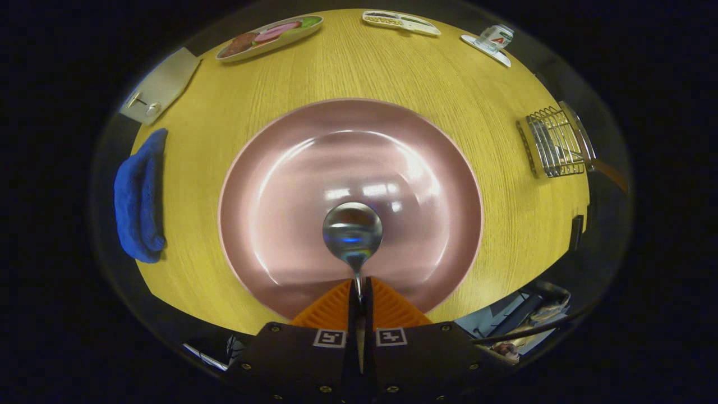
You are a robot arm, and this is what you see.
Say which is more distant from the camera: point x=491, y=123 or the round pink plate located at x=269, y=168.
point x=491, y=123
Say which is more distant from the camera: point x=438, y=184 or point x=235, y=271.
point x=438, y=184
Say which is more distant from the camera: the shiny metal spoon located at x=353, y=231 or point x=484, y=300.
point x=484, y=300
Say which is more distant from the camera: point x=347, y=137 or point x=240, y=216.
point x=347, y=137
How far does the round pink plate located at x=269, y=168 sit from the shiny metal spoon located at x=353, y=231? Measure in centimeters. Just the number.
9
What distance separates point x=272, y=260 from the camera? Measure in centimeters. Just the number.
13
